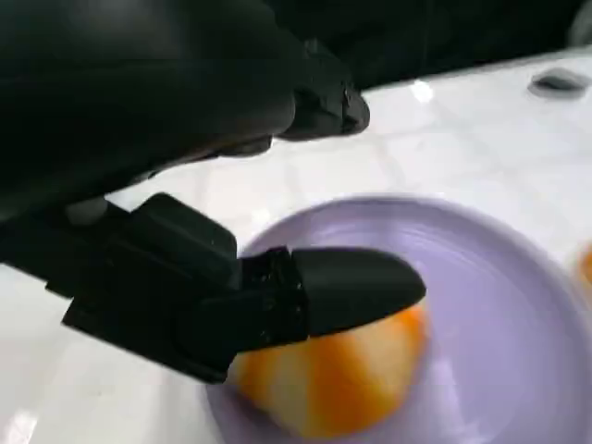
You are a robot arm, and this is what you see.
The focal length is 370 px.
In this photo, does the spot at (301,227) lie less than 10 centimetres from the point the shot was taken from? no
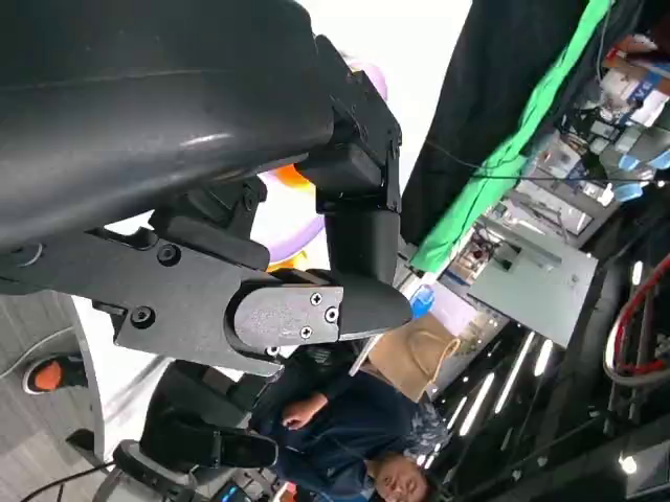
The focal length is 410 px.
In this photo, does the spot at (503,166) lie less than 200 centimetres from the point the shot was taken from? yes
